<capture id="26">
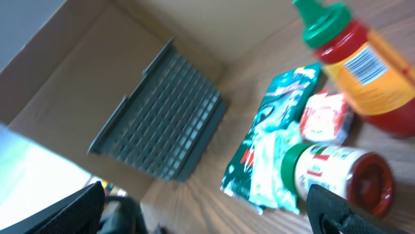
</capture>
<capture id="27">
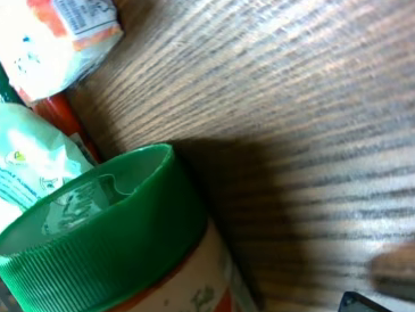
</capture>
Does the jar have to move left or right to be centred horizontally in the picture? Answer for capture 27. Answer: Right
